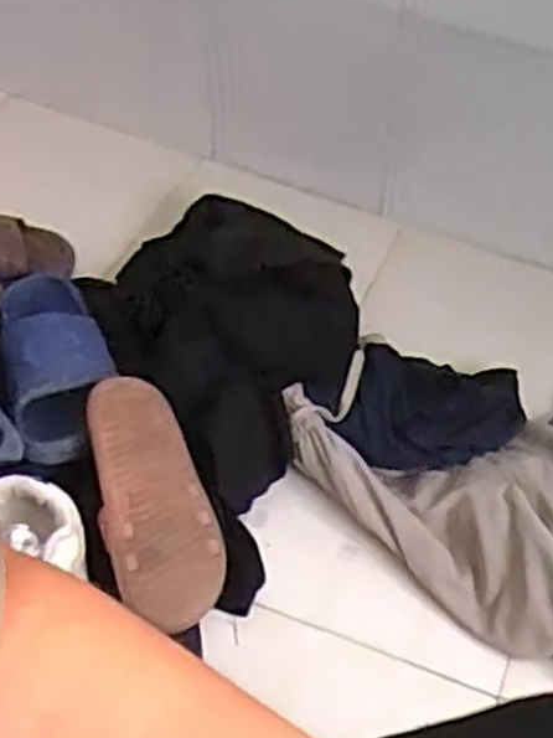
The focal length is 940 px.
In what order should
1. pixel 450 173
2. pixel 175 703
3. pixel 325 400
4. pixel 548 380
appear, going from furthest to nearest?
pixel 450 173 → pixel 548 380 → pixel 325 400 → pixel 175 703

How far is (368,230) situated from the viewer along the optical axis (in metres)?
1.274

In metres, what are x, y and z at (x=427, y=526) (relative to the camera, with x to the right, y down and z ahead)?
(0.152, 0.160, 0.939)

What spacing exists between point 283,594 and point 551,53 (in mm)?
736

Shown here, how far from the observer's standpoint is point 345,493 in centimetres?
96.3

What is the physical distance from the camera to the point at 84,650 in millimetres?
320

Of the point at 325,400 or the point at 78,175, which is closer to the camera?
the point at 325,400

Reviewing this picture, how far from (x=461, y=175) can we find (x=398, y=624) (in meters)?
0.741

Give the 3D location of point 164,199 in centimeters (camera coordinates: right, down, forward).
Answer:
(-14.9, -22.8, 133.2)

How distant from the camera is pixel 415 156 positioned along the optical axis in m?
1.417

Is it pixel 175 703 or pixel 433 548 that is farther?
pixel 433 548

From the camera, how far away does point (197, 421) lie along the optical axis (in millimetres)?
1023

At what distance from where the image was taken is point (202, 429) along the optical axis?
102.4 cm

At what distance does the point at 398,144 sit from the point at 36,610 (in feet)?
3.887

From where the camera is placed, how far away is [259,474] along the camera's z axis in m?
1.014

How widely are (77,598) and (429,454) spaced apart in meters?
0.673

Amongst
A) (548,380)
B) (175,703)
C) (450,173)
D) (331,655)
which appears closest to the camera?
(175,703)

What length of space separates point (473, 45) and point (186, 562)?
742 mm

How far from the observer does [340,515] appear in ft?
3.129

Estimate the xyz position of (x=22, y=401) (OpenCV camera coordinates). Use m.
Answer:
(-0.249, 0.034, 0.977)

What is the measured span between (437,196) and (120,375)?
2.095 ft

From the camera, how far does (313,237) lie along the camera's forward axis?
1209 millimetres
